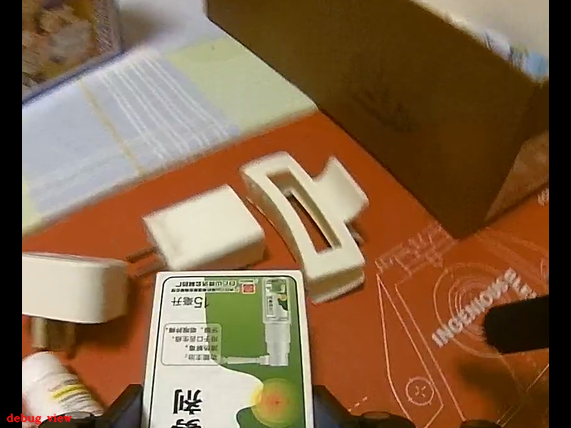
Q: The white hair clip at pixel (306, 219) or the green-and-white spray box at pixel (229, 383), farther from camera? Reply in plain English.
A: As for the white hair clip at pixel (306, 219) and the green-and-white spray box at pixel (229, 383), the farther away is the white hair clip.
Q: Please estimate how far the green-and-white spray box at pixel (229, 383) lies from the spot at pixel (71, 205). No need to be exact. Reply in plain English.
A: The actual distance between the green-and-white spray box at pixel (229, 383) and the spot at pixel (71, 205) is close to 187 mm.
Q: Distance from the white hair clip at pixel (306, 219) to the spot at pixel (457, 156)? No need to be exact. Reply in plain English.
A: The distance of the spot at pixel (457, 156) from the white hair clip at pixel (306, 219) is about 93 mm.
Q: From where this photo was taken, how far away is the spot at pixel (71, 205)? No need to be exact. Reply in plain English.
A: The estimated depth of the spot at pixel (71, 205) from the camera is 268 mm.
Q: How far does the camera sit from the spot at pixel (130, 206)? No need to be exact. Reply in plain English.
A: In camera coordinates, the spot at pixel (130, 206) has a depth of 273 mm.
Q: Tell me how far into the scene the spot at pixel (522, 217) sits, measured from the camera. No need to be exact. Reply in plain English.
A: From where the picture was taken, the spot at pixel (522, 217) is about 297 mm away.
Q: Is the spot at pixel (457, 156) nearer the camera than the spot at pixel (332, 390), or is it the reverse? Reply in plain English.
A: Of the spot at pixel (457, 156) and the spot at pixel (332, 390), nearest the camera position is the spot at pixel (332, 390).
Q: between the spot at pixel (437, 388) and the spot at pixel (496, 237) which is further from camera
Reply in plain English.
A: Of the two, the spot at pixel (437, 388) and the spot at pixel (496, 237), the farther is the spot at pixel (496, 237).
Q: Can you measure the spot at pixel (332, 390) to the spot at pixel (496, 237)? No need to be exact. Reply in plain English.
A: The actual distance between the spot at pixel (332, 390) and the spot at pixel (496, 237) is close to 152 mm.
